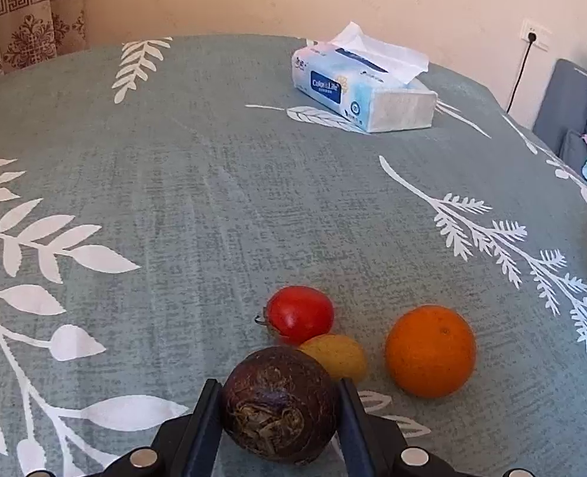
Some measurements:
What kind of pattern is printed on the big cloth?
It has white leafy branches printed on it.
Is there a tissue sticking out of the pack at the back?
Yes, a white tissue is poking out of the top of the pack.
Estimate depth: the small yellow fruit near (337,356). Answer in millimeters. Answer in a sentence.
The camera is separated from the small yellow fruit near (337,356) by 126mm.
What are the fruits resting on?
A grey-green cloth
